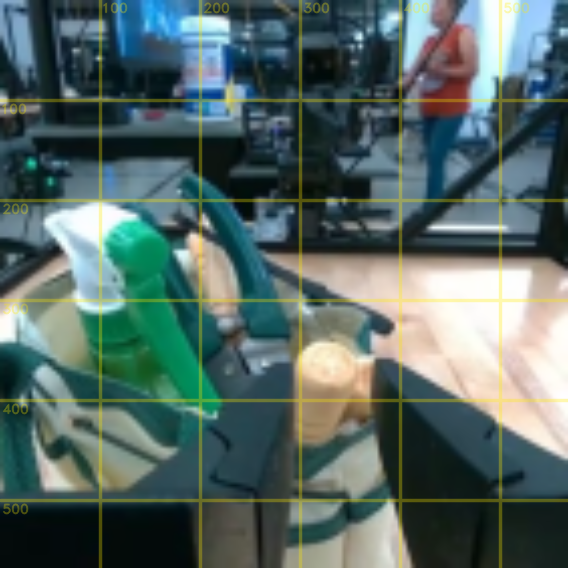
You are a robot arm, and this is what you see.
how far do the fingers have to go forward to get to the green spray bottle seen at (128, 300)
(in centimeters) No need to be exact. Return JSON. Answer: {"value_cm": 7}
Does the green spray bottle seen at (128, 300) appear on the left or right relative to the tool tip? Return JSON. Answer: {"value": "left"}
